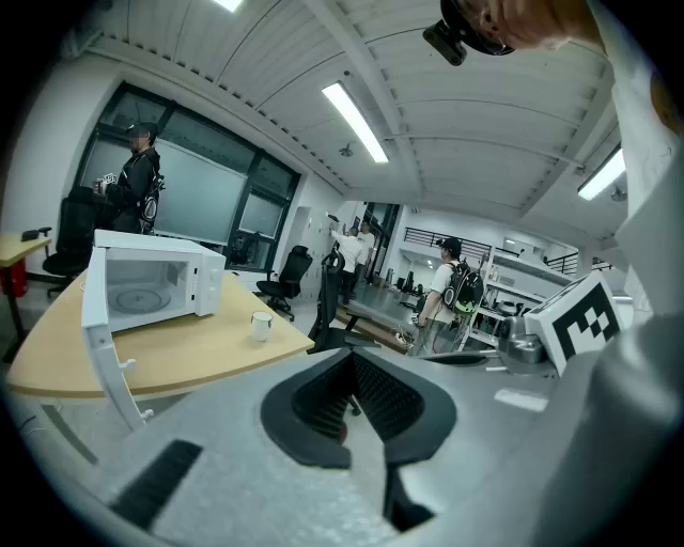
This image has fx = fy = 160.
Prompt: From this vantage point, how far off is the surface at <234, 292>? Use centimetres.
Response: About 84.8 cm from the camera.

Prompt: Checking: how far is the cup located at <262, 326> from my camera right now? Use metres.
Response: Its depth is about 0.522 m.

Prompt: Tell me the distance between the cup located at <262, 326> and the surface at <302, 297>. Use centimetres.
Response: Approximately 279.1 cm.

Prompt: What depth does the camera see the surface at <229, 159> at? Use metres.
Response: Estimated at 1.987 m.

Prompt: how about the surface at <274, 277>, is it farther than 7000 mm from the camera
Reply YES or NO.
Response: NO

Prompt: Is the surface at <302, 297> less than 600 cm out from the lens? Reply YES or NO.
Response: YES

